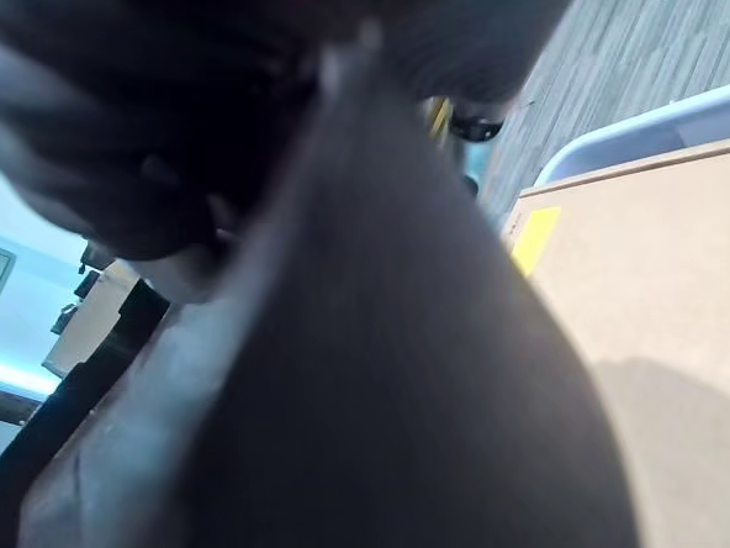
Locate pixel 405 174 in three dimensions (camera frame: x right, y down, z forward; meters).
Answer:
(0.007, -0.019, 0.077)

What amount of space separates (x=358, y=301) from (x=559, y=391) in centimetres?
8.7

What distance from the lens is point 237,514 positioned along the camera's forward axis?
63mm

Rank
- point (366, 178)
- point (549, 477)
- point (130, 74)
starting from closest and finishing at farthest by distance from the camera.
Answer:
point (130, 74) < point (366, 178) < point (549, 477)

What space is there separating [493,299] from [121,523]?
9.0cm

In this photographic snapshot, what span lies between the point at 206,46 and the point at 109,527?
76mm

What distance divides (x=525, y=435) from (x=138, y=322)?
10.1 centimetres

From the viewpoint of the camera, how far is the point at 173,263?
2.73 inches

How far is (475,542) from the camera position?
0.245 ft

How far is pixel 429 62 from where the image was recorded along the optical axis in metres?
0.07

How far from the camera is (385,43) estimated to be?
0.195 feet

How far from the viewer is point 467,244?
9.3 centimetres

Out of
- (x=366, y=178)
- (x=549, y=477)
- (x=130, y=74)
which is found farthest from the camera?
(x=549, y=477)

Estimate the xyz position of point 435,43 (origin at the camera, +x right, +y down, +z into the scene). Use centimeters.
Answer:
(1.1, -3.5, 6.4)

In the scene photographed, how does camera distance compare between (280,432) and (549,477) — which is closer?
(280,432)

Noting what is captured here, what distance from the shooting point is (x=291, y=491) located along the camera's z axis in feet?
0.21

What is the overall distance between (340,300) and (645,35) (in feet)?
5.30

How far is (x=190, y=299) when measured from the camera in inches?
2.92

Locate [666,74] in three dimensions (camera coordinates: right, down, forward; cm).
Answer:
(79.6, -52.5, 111.8)

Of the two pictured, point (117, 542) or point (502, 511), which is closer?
point (117, 542)

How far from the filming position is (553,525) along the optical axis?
9.7 cm

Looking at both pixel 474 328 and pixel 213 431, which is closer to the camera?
pixel 213 431

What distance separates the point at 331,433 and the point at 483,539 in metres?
0.04
